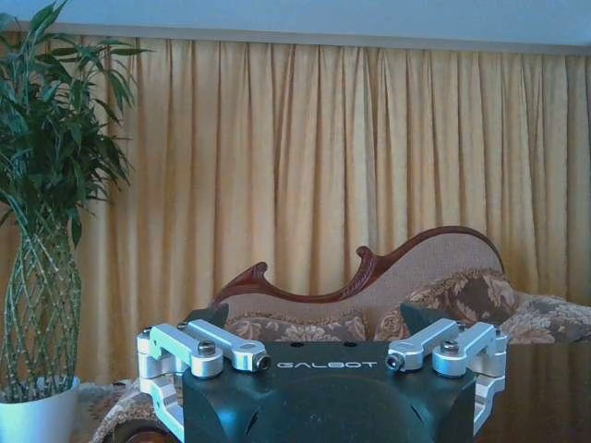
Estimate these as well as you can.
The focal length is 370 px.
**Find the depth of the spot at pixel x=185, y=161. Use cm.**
241.4cm

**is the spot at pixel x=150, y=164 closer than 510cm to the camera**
yep

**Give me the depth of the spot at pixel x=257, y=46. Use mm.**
2472mm

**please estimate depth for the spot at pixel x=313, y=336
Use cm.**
167.8cm

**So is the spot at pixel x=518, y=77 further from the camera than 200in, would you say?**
nope

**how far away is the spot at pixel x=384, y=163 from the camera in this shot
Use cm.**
257.0cm

